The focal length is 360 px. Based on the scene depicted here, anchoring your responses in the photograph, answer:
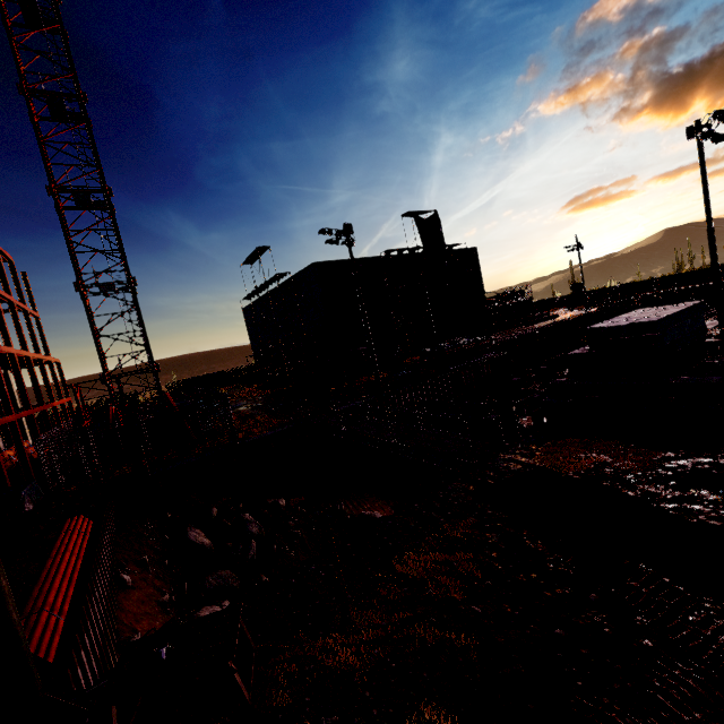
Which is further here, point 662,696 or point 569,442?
point 569,442

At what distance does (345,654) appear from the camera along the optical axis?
521 cm

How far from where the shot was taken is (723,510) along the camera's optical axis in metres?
6.47

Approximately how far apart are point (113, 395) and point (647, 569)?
82.2ft

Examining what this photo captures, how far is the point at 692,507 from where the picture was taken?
6723 millimetres

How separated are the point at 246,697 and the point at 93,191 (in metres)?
24.0

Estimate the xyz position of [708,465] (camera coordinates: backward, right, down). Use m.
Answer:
(-7.85, 7.52, 2.25)

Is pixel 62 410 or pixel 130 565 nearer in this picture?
pixel 130 565

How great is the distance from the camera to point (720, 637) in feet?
14.3

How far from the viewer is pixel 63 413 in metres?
33.5

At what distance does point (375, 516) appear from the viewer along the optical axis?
58.3 feet

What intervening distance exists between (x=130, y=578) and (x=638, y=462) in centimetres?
1564

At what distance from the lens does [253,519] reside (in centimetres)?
1552

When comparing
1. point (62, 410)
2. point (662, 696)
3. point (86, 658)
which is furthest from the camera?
point (62, 410)

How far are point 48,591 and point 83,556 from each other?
3.33 metres

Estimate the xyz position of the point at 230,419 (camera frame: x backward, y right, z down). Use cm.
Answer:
(-1927, -701, 304)

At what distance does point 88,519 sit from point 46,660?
22.2 feet

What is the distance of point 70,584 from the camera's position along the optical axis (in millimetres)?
7906

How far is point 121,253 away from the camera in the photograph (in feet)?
72.4

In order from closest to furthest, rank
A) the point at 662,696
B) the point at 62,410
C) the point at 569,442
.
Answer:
1. the point at 662,696
2. the point at 569,442
3. the point at 62,410

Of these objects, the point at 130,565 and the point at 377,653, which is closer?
the point at 377,653

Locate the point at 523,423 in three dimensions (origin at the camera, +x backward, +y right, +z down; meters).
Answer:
(-31.89, 14.20, 5.43)

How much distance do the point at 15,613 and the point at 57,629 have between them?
8.70 feet
